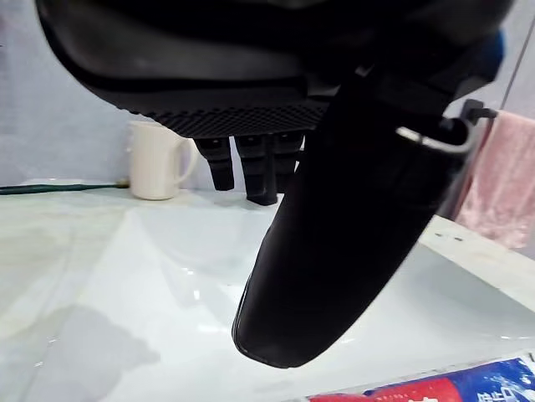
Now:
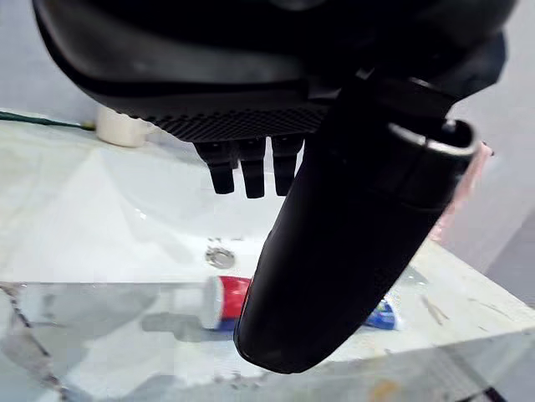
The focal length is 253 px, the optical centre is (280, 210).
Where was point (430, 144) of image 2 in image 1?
on the gripper
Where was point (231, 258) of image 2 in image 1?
hidden
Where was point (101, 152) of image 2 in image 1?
[137, 211]
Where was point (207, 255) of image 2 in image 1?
hidden
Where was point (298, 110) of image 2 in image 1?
on the gripper
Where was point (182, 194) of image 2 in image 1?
[221, 239]
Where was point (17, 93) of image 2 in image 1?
[52, 162]
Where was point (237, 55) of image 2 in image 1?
on the gripper
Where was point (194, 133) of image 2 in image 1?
on the gripper
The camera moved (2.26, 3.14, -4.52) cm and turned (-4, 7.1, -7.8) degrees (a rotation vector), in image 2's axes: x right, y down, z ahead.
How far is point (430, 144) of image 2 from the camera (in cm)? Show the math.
Same point in image 1: it moves with the camera, so can't triangulate
Depth by eye: about 4.3 cm
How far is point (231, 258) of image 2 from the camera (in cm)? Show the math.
Same point in image 1: hidden, so can't triangulate
Depth by eye: about 46.4 cm
